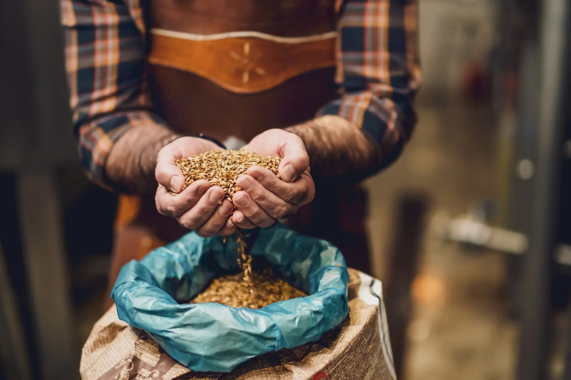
how far apart the burlap sack at x=296, y=363 and point x=112, y=145
Answer in mm. Answer: 440 mm
Give me the range from the camera to the burlap sack at x=296, y=363. Answer in mm. Answer: 960 mm
I'd like the distance from the camera to point x=112, y=145. Answer in mm. Answer: 1177 mm
